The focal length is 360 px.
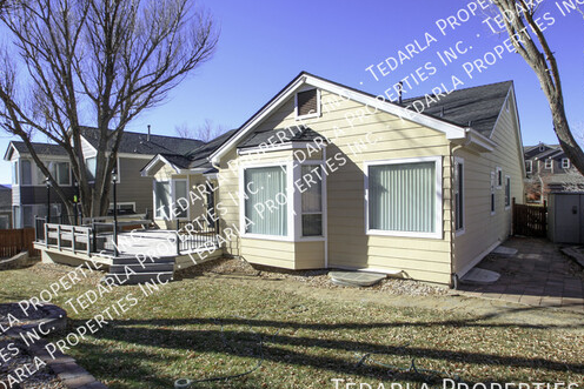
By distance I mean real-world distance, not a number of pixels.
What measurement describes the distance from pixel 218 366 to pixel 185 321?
182 centimetres

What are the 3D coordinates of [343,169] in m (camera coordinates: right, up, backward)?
(1.18, 0.59, -8.42)

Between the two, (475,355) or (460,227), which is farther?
(460,227)

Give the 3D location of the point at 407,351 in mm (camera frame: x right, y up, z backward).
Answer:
(1358, -1855, -4333)

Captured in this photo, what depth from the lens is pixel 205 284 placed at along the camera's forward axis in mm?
8035

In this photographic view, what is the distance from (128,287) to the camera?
8.11 meters

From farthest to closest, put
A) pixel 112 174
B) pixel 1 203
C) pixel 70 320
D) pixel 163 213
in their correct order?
1. pixel 1 203
2. pixel 163 213
3. pixel 112 174
4. pixel 70 320

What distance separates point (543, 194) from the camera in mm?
28694

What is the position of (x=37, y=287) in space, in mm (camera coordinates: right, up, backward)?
(-6576, -2390, -9004)

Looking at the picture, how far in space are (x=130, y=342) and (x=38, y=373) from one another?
4.18ft

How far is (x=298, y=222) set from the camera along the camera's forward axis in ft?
27.8

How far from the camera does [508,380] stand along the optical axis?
3.70m

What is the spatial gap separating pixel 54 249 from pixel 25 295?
4702 mm

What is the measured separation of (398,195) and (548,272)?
409cm

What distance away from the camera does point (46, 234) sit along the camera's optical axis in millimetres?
12382

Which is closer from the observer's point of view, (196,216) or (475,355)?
(475,355)

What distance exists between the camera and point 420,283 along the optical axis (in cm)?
743

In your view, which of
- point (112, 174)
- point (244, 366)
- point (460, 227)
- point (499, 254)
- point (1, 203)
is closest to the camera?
point (244, 366)

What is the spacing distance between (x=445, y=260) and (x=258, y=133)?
557 cm

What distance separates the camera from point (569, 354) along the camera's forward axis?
14.0ft

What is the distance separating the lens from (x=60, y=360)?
3.92 m

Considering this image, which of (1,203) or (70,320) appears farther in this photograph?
(1,203)

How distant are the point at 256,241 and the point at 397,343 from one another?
5.24m
